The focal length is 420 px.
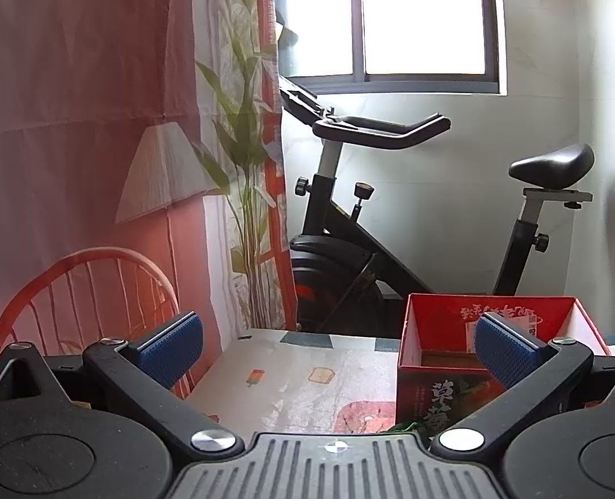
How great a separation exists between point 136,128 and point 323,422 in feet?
1.642

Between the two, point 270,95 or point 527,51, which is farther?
point 527,51

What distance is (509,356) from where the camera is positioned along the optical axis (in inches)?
4.30

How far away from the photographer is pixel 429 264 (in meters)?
1.465

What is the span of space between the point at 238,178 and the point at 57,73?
1.617 feet

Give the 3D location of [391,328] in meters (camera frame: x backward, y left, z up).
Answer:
(-1.287, -0.257, -0.248)

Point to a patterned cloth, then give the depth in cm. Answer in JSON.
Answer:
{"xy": [288, 383], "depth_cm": 71.3}

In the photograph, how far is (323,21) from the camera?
145.4 centimetres

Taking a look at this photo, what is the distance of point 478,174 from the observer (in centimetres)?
132.1

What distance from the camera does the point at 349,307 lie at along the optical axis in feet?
4.093

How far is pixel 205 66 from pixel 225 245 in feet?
1.108

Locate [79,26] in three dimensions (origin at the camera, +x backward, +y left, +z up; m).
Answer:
(-0.381, 0.266, 0.246)

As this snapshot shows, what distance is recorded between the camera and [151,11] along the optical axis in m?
0.502

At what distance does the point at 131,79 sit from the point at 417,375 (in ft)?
1.758

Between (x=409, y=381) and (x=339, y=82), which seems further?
(x=339, y=82)

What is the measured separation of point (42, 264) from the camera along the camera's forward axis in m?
0.379

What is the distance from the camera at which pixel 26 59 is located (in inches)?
12.66

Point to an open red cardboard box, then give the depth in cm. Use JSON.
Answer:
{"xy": [439, 326], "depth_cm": 72.4}
